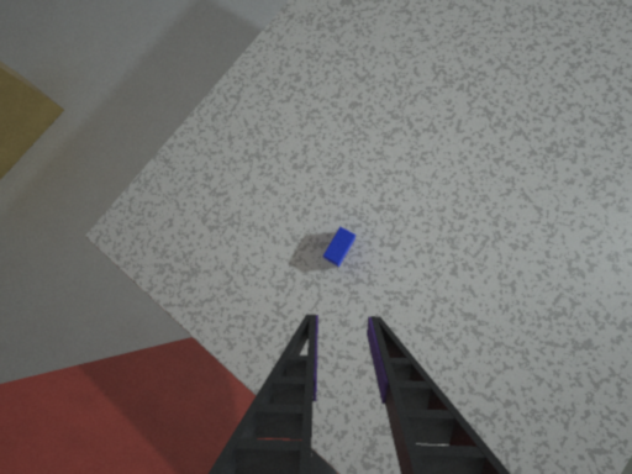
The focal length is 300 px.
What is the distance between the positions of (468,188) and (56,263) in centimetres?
164.0

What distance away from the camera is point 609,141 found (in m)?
0.382

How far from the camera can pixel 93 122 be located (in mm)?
1437

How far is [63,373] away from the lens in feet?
1.939

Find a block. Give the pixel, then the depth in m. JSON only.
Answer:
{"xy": [340, 246], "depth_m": 0.363}

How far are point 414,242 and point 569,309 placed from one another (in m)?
0.192

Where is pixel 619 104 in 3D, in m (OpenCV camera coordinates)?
(0.400, -0.175, 0.390)

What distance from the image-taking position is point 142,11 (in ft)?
5.071

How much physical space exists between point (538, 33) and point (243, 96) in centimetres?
43.9

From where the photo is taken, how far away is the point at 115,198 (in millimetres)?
1339

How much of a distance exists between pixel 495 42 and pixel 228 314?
53.9 cm

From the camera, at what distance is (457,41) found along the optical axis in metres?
0.436

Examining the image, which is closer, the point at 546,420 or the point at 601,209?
the point at 546,420

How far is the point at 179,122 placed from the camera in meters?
1.381

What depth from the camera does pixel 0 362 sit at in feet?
4.072

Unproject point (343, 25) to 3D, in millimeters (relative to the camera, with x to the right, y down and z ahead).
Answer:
(44, -332, 464)

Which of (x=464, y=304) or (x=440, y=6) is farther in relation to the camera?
(x=440, y=6)

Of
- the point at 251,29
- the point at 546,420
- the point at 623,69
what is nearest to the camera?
the point at 546,420
